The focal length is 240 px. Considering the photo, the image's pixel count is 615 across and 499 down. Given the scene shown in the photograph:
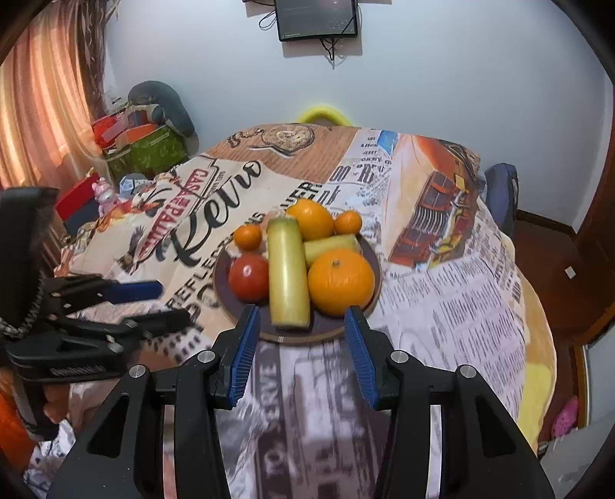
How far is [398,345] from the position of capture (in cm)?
20.7

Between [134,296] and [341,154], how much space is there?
0.476 metres

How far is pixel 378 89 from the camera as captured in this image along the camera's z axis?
3.159 ft

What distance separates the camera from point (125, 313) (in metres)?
0.250

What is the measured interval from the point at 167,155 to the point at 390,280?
1609 millimetres

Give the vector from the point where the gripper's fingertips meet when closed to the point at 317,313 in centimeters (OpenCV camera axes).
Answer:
(1.7, 2.5, 11.0)

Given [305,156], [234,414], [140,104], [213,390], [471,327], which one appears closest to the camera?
[213,390]

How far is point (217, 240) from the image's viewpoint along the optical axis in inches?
13.24

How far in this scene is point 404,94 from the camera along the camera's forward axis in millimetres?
931

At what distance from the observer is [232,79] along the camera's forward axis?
1.084 m

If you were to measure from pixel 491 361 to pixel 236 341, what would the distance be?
254mm

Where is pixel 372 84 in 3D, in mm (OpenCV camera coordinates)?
(370, -873, 949)

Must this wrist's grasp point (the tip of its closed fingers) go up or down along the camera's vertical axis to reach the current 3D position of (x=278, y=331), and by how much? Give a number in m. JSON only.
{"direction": "down", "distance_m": 0.036}

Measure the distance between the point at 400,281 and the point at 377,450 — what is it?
185 mm

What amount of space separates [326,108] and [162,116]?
105.8 cm

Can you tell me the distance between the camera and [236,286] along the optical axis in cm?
23.1

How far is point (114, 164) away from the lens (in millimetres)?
1163

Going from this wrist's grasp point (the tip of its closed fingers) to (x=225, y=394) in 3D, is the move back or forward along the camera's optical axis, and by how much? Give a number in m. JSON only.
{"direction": "back", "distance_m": 0.067}

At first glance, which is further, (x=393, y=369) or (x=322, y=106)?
(x=322, y=106)

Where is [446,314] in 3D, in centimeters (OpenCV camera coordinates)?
(16.0, 6.6, 21.8)

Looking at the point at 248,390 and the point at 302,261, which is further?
the point at 302,261

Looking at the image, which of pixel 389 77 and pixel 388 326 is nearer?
pixel 388 326

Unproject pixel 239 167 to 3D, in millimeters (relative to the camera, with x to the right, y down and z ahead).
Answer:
(-129, -186, 472)

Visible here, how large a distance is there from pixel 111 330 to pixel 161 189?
401mm

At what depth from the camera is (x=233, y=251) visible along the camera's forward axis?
0.920 ft

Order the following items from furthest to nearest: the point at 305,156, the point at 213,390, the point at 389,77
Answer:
1. the point at 389,77
2. the point at 305,156
3. the point at 213,390

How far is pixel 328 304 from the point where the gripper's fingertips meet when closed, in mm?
88
